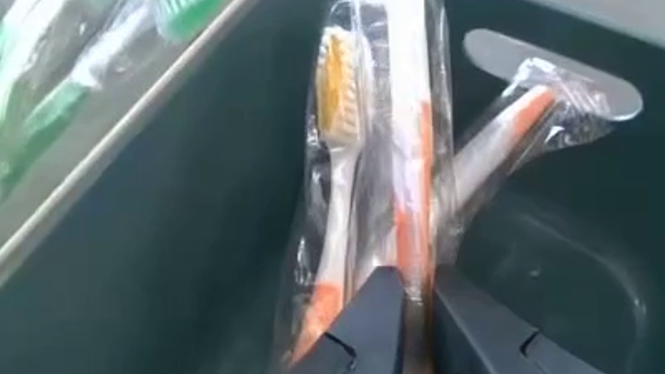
The real-world distance between the wrapped orange toothbrush near x=391, y=44 and the point at x=429, y=32 is approximately 1 cm.
Ranking the grey bin near x=158, y=226 and the point at x=359, y=22 by depth, the farther comes out as the grey bin near x=158, y=226.
Out of the point at x=24, y=72 and the wrapped orange toothbrush near x=391, y=44, closest to the camera is the wrapped orange toothbrush near x=391, y=44.
Of the pair the point at x=630, y=0 and the handle near x=406, y=253, the one farther out is the point at x=630, y=0.
The point at x=589, y=44 appears at a camera distance of 12 cm.
